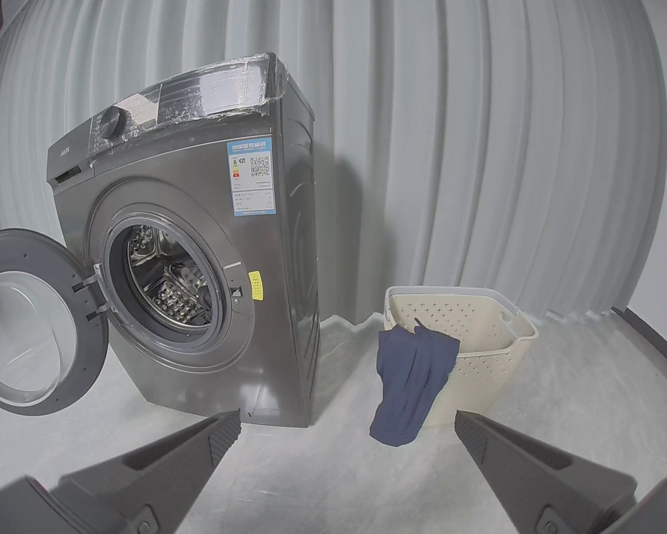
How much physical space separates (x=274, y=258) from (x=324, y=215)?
0.556 m

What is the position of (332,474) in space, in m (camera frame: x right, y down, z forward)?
(-0.006, 0.527, 0.457)

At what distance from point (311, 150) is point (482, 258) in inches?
32.88

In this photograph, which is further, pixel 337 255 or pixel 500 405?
pixel 337 255

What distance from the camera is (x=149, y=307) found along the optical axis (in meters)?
0.517

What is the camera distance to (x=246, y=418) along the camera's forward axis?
56.7 cm

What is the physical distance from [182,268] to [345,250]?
0.618 m

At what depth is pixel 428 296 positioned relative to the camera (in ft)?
2.185

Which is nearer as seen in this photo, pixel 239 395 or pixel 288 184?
pixel 288 184

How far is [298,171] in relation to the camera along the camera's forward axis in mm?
452

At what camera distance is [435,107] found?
0.686 meters

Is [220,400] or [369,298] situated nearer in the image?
[220,400]

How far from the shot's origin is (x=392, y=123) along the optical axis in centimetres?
80.1

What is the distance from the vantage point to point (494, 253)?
89.6 cm

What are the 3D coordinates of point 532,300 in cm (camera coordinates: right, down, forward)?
(109.7, 15.6, 103.1)

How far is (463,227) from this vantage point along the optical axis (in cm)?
85.2

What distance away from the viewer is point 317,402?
67.5 cm

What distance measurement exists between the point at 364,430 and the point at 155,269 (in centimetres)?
83.2

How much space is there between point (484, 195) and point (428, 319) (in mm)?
596

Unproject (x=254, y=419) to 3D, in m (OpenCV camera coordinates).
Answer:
(-0.232, 0.431, 0.565)

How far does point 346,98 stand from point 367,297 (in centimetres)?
78.7

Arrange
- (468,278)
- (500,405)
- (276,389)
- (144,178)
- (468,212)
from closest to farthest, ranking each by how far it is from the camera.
(144,178)
(276,389)
(500,405)
(468,212)
(468,278)

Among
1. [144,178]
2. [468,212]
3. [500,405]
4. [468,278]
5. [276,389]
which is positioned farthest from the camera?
[468,278]
